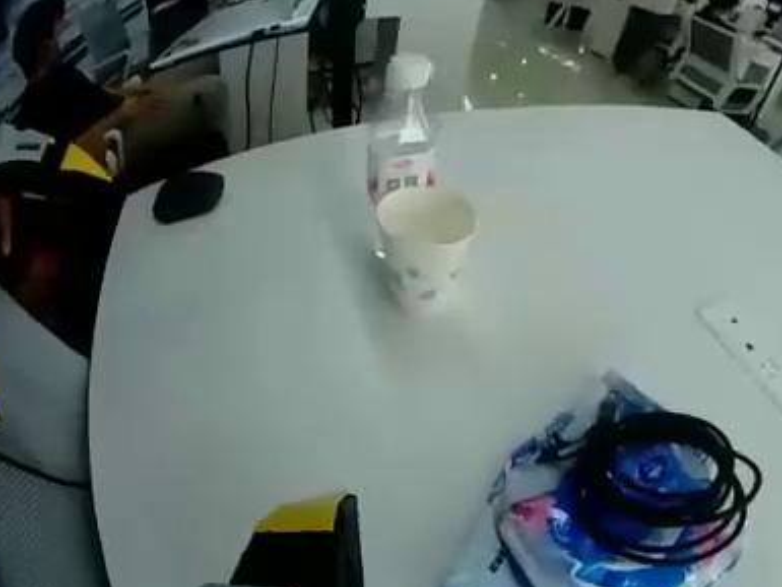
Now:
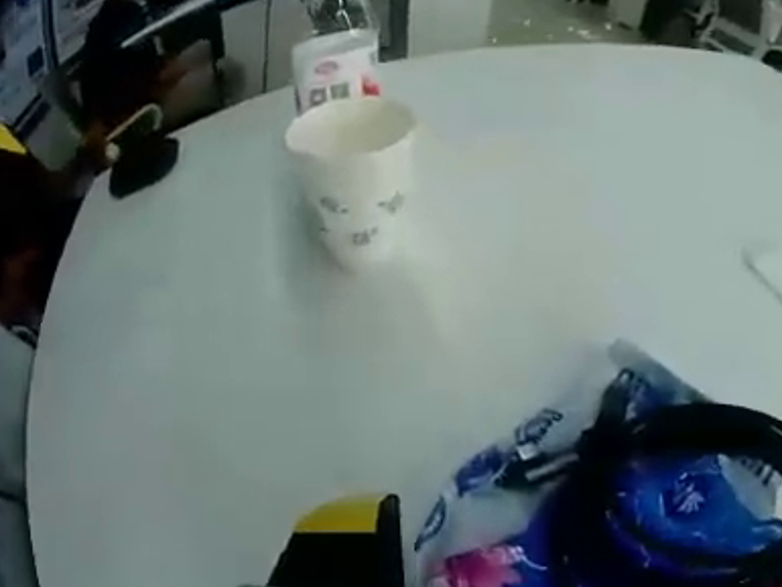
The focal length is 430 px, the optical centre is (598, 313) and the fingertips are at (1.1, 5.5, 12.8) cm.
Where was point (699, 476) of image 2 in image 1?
[660, 456]
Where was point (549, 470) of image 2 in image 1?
[569, 451]
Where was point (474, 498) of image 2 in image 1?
[521, 470]
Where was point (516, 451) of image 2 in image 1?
[548, 440]
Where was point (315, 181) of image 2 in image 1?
[402, 255]
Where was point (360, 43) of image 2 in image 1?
[427, 146]
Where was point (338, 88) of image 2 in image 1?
[409, 179]
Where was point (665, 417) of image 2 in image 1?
[638, 420]
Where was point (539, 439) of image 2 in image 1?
[561, 433]
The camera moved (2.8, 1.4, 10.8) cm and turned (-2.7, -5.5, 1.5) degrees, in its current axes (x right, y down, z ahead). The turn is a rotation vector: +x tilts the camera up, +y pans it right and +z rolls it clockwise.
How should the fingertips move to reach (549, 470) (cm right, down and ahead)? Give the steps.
Match in image 1: (569, 451)
Lens distortion: small
Corrected for the turn = (569, 451) rotated by (2.7, 5.5, -1.5) degrees = (614, 429)
Parallax in x = 614 − 549 = 65 px
Pixels from centre = 614 − 598 = 16 px
Depth = (focal length × move right − pixels from centre × move ahead) / parallax = (430 × 2.8 − 16 × 10.8) / 65 = (1204 − 172.8) / 65 = 1031.2 / 65 = 15.9 cm
Right of the camera ≈ -1.9 cm
Down from the camera ≈ 6.1 cm
From the fingertips = (right, down, depth) − fingertips = (-1.9, 6.1, 15.9) − (1.1, 5.5, 12.8) = (-3.0, 0.6, 3.1) cm
Is that point where the fingertips would close? no
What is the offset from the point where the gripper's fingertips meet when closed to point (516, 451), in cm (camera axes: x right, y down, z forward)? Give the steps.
Match in image 1: (548, 440)
Lens distortion: small
Corrected for the turn = (548, 440) rotated by (2.7, 5.5, -1.5) degrees = (593, 418)
Parallax in x = 593 − 516 = 77 px
Pixels from centre = 593 − 598 = -5 px
Depth = (focal length × move right − pixels from centre × move ahead) / parallax = (430 × 2.8 − (-5) × 10.8) / 77 = (1204 − (-54)) / 77 = 1258 / 77 = 16.3 cm
Right of the camera ≈ -3.2 cm
Down from the camera ≈ 5.5 cm
From the fingertips = (right, down, depth) − fingertips = (-3.2, 5.5, 16.3) − (1.1, 5.5, 12.8) = (-4.3, 0.0, 3.5) cm
Is that point where the fingertips would close? no
